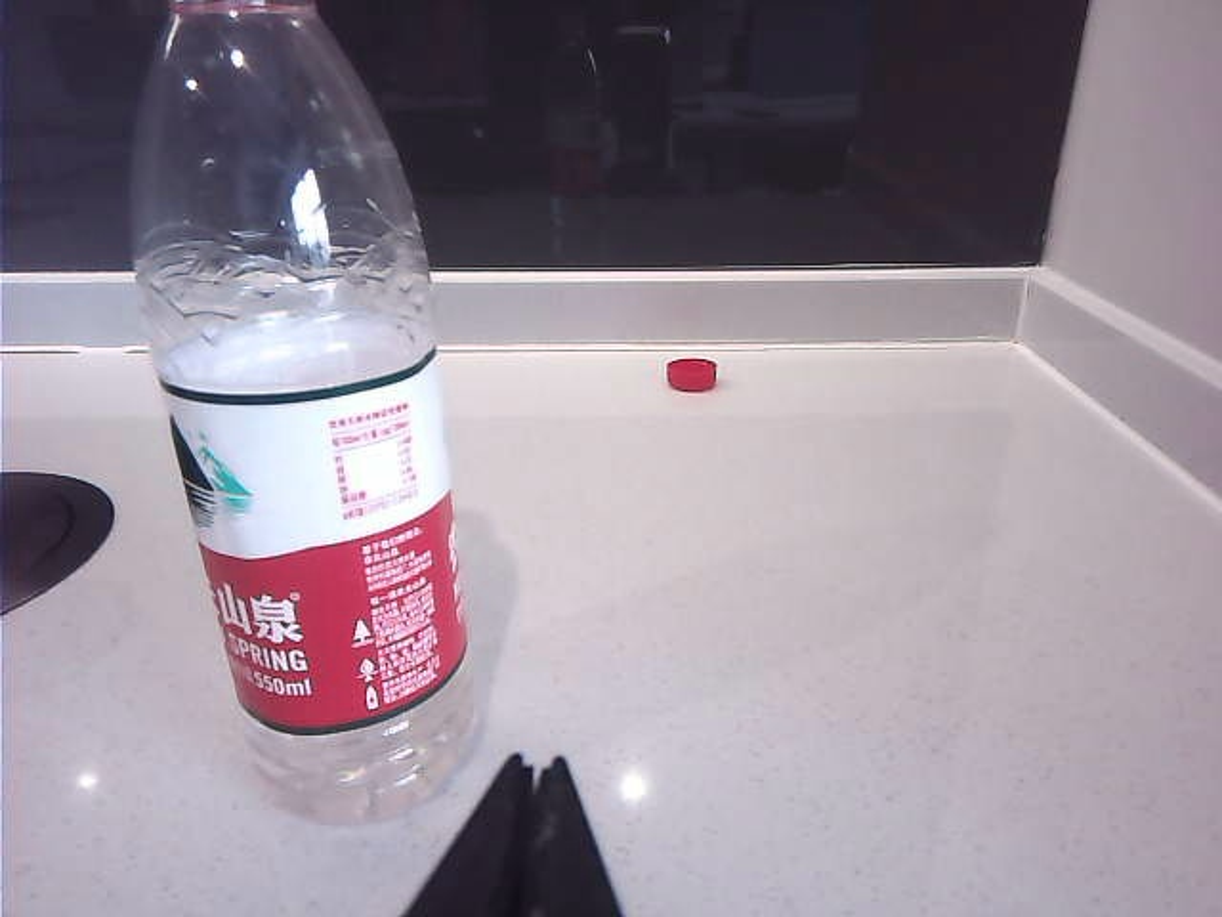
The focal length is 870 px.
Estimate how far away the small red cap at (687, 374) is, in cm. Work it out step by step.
True span ≈ 3.1 cm
Opposite edges: (667, 374), (715, 374)
Span in the image = 715 − 667 = 48 px
Depth = focal length × true span / span in the image = 870 × 3.1 / 48 = 56.2 cm
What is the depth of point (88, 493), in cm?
43.4
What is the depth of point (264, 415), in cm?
19.0
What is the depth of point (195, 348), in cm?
18.5
